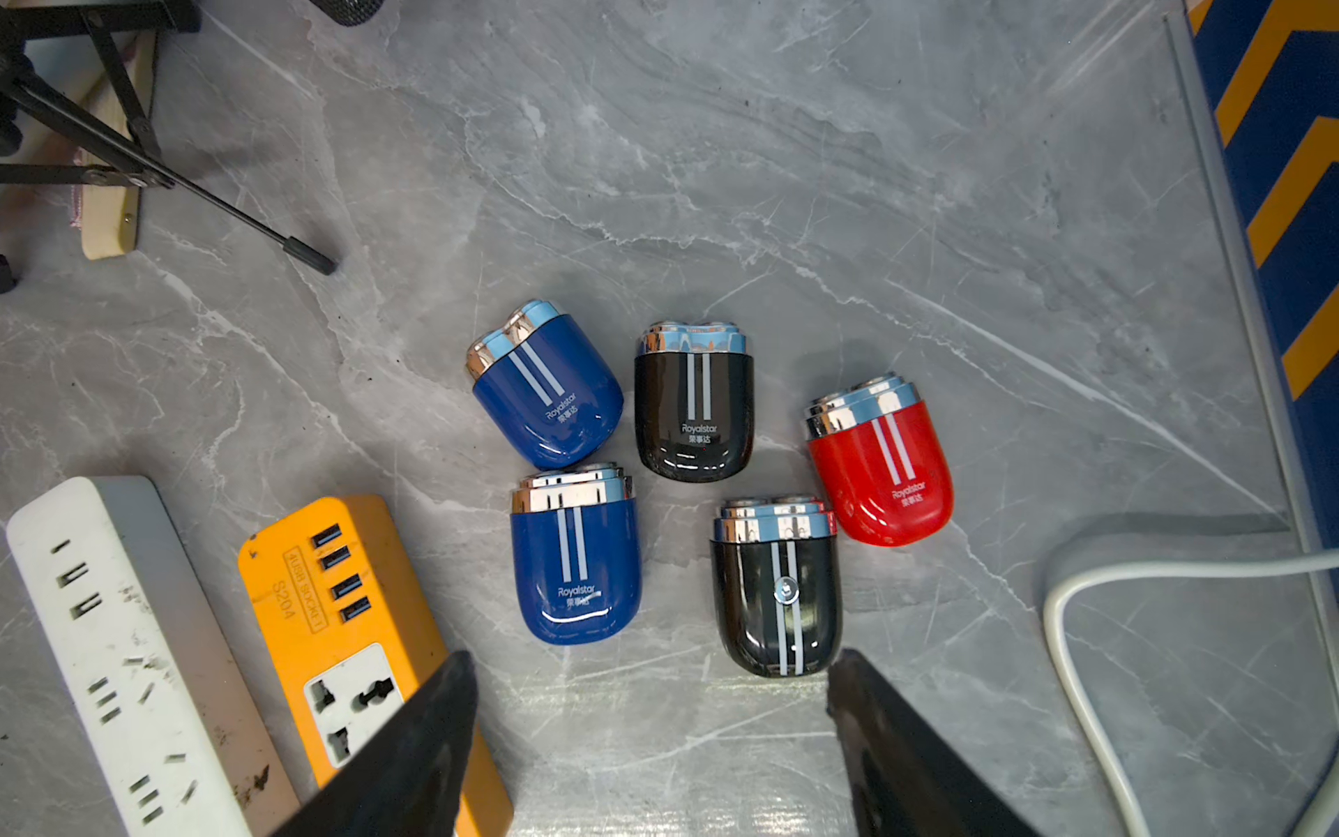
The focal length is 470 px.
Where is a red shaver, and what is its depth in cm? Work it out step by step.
Position in the image: (876, 451)
Opposite edges: (824, 485), (939, 443)
Size in the image = √((939 - 824)² + (485 - 443)²) = 122 px
Physical size ≈ 5.3 cm
Distance from the camera = focal length × physical size / size in the image = 470 × 5.3 / 122 = 20.4 cm
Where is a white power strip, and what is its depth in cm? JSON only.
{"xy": [183, 748], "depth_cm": 19.1}
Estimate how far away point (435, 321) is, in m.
0.24
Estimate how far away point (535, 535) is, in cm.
19.9
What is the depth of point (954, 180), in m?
0.27
